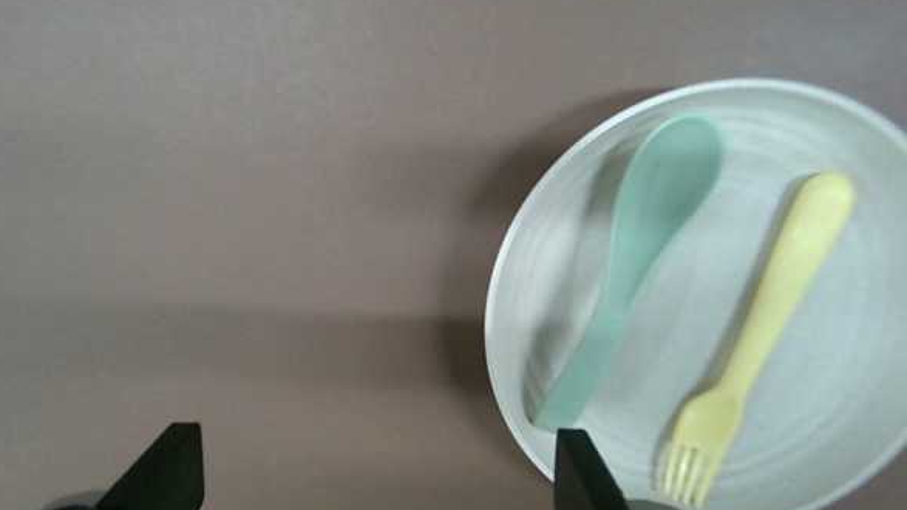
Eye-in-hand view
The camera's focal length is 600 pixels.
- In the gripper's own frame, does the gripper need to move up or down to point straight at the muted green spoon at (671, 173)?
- For pointing at the muted green spoon at (671, 173), the required vertical shift in the end effector's frame is up.
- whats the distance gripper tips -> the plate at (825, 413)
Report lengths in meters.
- About 0.237 meters from the plate at (825, 413).
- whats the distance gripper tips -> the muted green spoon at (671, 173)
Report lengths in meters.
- About 0.168 meters from the muted green spoon at (671, 173).
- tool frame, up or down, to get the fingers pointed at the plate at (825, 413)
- In gripper coordinates, pointing straight at the plate at (825, 413) requires the gripper to move down.
